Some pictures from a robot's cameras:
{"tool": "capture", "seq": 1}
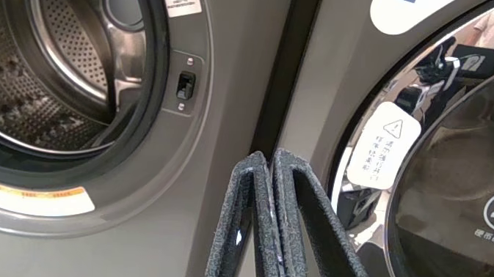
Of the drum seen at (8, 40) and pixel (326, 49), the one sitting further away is the drum seen at (8, 40).
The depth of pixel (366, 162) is 0.552 meters.
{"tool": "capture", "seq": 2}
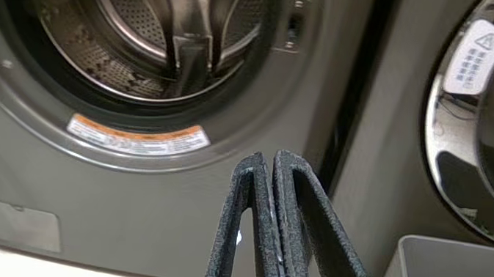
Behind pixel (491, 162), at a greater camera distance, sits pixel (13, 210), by 0.191 meters.
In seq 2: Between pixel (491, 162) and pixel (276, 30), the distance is 0.386 meters.
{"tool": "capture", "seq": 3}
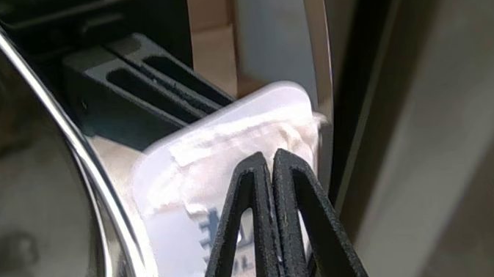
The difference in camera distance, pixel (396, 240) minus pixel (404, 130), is 0.065 meters.
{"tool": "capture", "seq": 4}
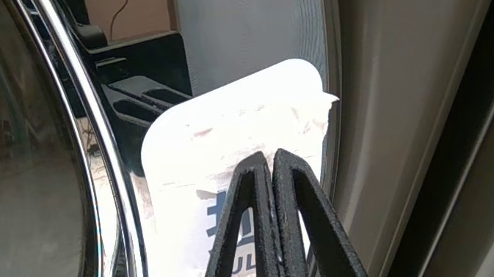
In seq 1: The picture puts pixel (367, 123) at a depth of 0.535 meters.
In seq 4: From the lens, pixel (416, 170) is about 0.262 meters away.
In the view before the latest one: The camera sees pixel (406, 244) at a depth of 0.394 meters.
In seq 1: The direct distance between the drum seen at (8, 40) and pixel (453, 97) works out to 0.953 meters.
